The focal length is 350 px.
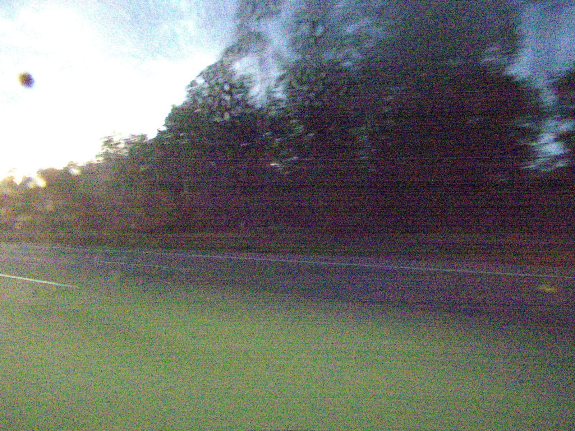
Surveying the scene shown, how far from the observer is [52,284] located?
9074mm

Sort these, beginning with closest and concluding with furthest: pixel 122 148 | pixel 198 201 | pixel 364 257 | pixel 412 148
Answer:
1. pixel 364 257
2. pixel 412 148
3. pixel 198 201
4. pixel 122 148

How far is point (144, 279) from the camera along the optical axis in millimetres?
9763

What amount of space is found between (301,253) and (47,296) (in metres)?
11.9

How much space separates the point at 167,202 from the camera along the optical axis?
151ft

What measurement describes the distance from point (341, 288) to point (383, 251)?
975cm

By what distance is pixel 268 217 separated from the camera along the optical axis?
38567 millimetres

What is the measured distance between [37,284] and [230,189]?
37.0 metres

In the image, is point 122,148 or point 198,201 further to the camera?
point 122,148

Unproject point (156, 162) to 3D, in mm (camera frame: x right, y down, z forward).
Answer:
(-21208, -8258, 57562)

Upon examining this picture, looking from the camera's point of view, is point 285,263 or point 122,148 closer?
point 285,263

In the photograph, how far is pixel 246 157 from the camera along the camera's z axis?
4763 cm

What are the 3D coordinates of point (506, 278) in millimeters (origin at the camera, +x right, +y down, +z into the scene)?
(6049, 1675, 9636)

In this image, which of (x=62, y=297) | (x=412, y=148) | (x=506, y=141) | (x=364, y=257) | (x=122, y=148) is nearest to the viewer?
(x=62, y=297)

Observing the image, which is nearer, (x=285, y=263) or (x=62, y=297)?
(x=62, y=297)

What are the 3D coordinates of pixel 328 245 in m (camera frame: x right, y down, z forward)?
(1.99, 1.37, 16.98)

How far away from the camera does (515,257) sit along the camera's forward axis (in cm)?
1418

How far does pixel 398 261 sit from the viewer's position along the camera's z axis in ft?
46.2

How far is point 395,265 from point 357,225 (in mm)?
12153

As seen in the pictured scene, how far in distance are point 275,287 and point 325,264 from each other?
5051 mm

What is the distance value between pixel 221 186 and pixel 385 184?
873 inches

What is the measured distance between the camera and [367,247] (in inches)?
734

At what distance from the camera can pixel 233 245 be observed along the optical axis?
21.8 m
